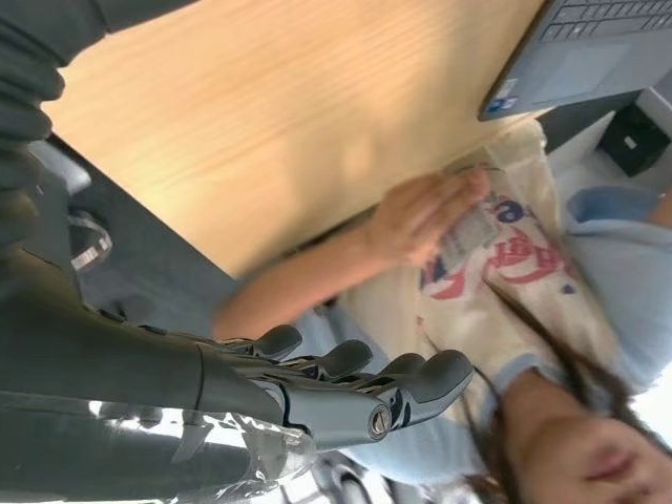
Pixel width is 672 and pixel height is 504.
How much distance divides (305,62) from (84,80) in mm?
153

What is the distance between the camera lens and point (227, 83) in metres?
0.331

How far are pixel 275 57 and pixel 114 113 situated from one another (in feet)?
0.392

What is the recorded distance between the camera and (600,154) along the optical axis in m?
2.779

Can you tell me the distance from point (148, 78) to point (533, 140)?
0.497 metres

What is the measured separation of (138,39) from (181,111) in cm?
6.5

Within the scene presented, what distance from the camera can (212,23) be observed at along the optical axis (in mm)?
288

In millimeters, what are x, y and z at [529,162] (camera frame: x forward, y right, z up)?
(593, 254, 118)

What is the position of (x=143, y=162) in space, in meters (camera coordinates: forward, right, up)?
(0.355, -0.151, 0.071)

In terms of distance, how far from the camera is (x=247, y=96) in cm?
34.9

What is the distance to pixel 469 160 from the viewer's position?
0.611 metres

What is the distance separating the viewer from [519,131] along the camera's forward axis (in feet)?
2.003

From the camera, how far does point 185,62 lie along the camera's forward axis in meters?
0.302

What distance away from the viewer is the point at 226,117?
35.7 centimetres
